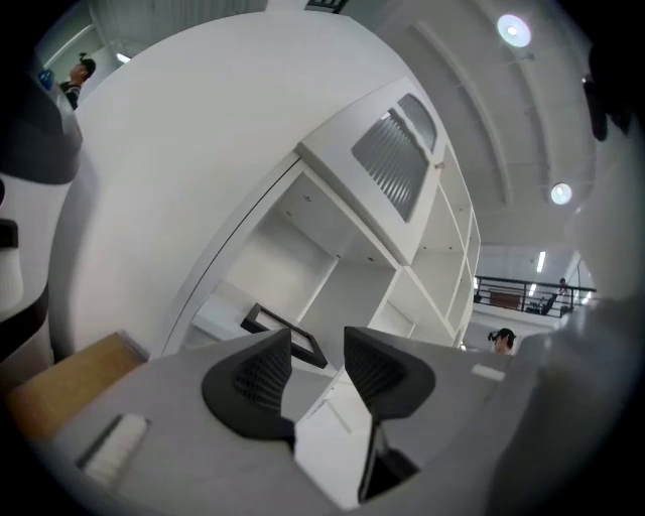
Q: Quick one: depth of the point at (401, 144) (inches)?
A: 10.8 in.
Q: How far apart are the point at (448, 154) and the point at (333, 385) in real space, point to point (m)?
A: 0.907 m.
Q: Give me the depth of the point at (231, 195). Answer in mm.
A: 353 mm.
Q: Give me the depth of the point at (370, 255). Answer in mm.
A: 307 mm.
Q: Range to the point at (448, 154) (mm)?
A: 473 mm.
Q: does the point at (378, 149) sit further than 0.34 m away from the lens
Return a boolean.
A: False
